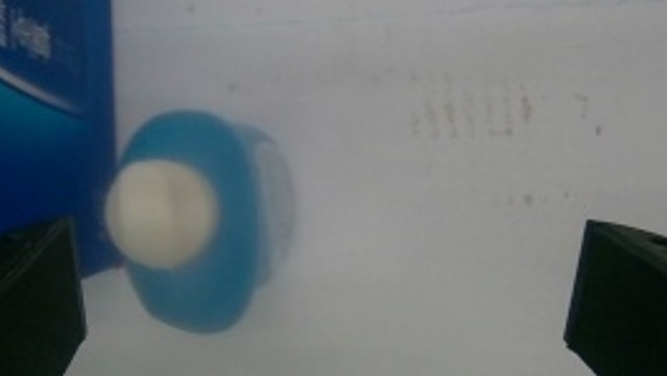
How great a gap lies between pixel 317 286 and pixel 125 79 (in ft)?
0.590

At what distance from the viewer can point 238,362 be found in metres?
0.341

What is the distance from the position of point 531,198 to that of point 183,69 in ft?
0.754

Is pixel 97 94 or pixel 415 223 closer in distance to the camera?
pixel 97 94

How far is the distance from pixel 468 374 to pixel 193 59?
0.264 meters

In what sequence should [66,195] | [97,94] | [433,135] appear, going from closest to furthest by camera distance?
[66,195] → [97,94] → [433,135]

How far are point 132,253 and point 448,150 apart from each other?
0.754 feet

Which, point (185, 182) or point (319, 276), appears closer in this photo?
point (185, 182)

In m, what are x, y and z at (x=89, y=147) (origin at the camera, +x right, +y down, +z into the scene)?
(-0.141, -0.023, 0.301)

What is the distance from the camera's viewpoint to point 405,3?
0.342 m

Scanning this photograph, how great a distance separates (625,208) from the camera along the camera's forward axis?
35.4 cm

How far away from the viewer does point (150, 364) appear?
0.340 meters

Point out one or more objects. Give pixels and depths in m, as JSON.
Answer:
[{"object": "blue plastic bottle", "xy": [221, 223], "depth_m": 0.170}]

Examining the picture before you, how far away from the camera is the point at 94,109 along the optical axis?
0.308 meters

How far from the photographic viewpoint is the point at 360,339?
346 millimetres

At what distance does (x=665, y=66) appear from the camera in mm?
352

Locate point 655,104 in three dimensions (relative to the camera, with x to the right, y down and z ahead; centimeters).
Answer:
(19.0, -5.0, 35.3)

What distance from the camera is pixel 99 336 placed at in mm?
338
